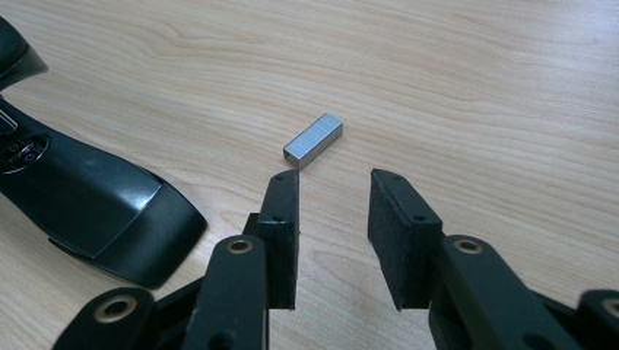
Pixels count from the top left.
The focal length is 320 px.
Compared to 2.6 centimeters, is the staple block wider? Yes or no?
=> no
